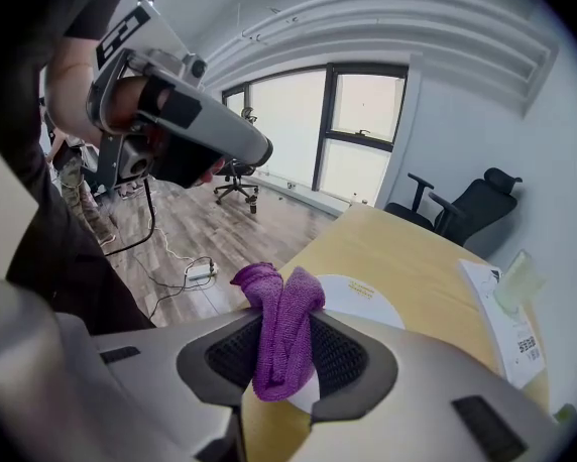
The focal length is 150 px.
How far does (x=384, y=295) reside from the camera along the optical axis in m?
0.177

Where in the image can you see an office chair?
(464, 210)

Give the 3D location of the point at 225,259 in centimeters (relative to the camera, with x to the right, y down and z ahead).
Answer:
(-52.1, 23.6, 119.7)

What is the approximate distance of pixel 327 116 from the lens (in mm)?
1629

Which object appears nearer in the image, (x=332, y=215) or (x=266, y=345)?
(x=266, y=345)

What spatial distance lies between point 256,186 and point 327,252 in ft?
7.447

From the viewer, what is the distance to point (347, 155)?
176.9 centimetres

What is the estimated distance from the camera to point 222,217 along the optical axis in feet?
5.560

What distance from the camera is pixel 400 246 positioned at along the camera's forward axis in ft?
0.852

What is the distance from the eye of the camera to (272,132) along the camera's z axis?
2312 millimetres

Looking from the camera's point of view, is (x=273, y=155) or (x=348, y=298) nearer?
(x=348, y=298)

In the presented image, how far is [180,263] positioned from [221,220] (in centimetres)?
67.9

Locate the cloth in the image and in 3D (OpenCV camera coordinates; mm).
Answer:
(279, 328), at (-5, 58, 81)

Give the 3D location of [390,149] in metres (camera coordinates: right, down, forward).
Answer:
(1.107, -0.889, 1.371)

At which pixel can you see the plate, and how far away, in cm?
(359, 298), 16.5 cm

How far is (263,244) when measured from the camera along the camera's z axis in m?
1.379

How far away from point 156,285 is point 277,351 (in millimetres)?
1355

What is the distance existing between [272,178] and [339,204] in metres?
1.255

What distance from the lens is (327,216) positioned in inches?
73.05

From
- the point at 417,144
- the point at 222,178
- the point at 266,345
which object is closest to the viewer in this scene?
the point at 266,345
